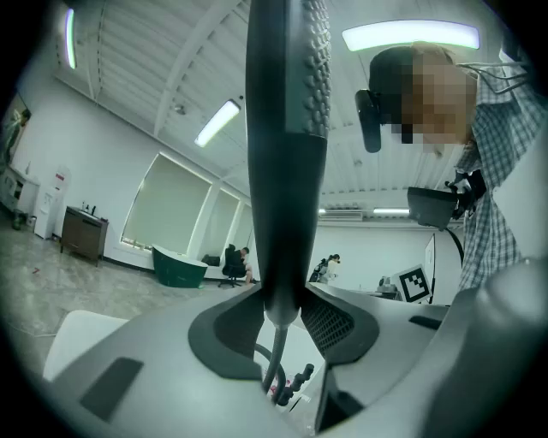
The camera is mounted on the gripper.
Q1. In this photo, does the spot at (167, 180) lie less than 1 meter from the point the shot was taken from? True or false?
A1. False

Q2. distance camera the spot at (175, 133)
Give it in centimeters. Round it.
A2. 212

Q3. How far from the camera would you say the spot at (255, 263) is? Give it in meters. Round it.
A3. 4.55

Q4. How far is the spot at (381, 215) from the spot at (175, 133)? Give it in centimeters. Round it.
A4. 594

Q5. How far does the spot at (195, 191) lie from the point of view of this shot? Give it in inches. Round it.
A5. 123

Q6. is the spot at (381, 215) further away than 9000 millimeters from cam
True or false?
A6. False

